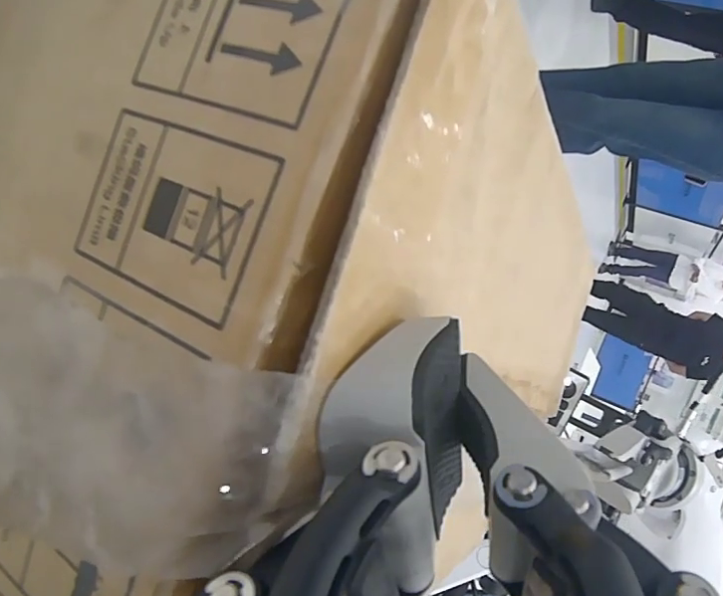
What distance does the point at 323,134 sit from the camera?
3.48 inches

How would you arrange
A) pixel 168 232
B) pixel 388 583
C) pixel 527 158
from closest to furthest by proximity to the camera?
pixel 388 583
pixel 168 232
pixel 527 158

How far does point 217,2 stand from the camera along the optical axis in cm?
10.7

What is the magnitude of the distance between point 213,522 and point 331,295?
4.8cm

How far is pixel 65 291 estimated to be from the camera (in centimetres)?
11.8

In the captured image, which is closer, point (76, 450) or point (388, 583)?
point (388, 583)

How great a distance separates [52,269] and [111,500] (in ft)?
0.181

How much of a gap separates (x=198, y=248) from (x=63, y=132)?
56 mm

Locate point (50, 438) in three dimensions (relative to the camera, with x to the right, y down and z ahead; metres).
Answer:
(-0.068, 0.031, 0.113)

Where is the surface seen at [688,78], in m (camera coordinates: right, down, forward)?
(0.948, -0.659, 1.306)

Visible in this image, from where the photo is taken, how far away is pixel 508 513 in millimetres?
74

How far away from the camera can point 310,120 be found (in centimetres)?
9.0

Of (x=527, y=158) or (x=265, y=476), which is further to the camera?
(x=527, y=158)

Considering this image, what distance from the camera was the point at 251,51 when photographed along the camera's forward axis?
3.94 inches

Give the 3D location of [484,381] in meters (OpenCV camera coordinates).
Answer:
(0.030, 0.020, 0.112)

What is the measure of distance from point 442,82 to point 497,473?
0.078 metres

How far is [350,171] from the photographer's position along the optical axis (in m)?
0.090

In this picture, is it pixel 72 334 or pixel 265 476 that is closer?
pixel 265 476

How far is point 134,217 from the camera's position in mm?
109

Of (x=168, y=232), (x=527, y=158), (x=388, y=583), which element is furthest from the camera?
(x=527, y=158)

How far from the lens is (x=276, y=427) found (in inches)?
3.54

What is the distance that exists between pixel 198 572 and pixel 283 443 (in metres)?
0.029

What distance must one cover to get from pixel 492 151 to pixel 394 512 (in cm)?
9.5
